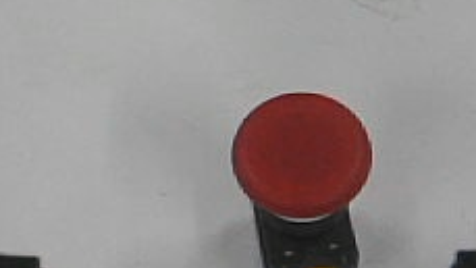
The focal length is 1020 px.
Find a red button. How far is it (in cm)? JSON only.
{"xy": [302, 156], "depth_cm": 28.1}
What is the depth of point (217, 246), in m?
0.349
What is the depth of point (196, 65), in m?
0.390
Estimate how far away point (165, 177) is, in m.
0.364
